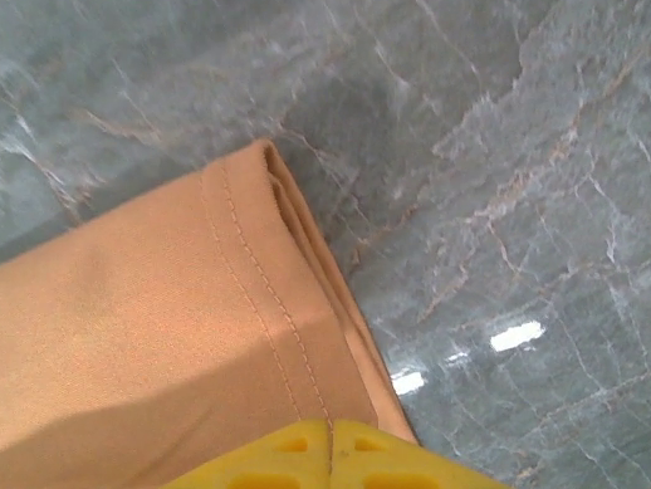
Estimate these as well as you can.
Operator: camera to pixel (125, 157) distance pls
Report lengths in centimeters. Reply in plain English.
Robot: Estimated at 13.3 centimeters.
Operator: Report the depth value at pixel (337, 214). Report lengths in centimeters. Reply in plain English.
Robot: Roughly 13.5 centimeters.
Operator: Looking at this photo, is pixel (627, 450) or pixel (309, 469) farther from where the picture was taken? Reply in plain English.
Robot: Pixel (627, 450) is further.
